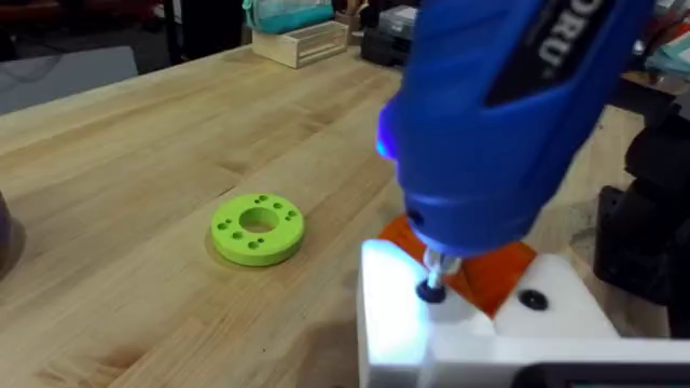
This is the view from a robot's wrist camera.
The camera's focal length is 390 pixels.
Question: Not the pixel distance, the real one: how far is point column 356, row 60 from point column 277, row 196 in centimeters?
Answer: Roughly 53.5 centimetres.

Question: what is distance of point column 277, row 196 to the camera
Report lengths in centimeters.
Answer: Roughly 41.2 centimetres.

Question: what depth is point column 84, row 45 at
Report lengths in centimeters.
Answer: Roughly 146.2 centimetres.

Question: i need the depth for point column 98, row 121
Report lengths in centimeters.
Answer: Roughly 52.0 centimetres.

